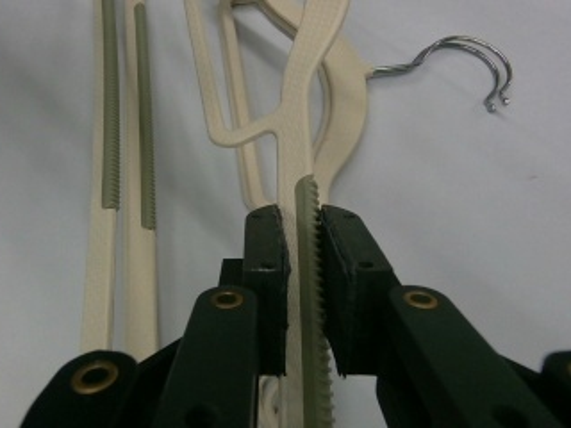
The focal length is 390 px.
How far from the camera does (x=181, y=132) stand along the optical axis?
20.0cm

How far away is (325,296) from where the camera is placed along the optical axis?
87mm

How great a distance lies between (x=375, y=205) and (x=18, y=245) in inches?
6.54

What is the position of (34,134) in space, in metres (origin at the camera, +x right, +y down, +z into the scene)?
(-0.132, -0.042, 0.196)

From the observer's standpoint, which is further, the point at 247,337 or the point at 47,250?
the point at 47,250

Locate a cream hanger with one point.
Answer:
(306, 107)

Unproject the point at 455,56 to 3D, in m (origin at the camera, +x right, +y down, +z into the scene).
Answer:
(0.099, -0.092, 0.231)

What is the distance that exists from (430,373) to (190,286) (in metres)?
0.128

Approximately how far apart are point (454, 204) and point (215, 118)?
0.412ft

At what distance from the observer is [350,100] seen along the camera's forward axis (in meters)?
0.210

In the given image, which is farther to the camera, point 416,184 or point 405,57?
point 405,57

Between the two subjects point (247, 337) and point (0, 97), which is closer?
point (247, 337)

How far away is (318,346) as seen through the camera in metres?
0.082

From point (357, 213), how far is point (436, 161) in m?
0.051

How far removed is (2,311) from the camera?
0.157 m

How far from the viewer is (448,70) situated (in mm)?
226

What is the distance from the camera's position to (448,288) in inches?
6.74

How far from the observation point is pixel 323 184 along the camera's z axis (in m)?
0.187
